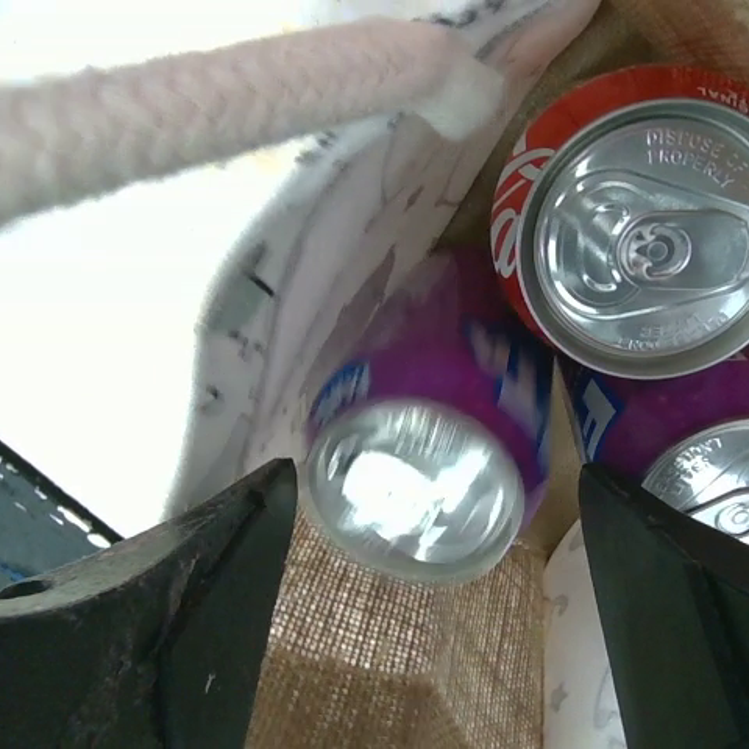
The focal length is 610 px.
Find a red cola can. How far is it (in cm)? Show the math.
Location: (648, 217)
Edges: (648, 66), (648, 378)
Size in pixels = 378 - 66 = 312 px
Physical size: about 5.9 cm
Depth = focal length * physical size / size in pixels = 610 * 5.9 / 312 = 11.5 cm
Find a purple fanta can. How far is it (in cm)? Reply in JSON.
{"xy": [429, 425], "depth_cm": 12.8}
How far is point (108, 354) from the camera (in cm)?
27.5
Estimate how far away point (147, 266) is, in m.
0.254
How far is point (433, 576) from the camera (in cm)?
13.7
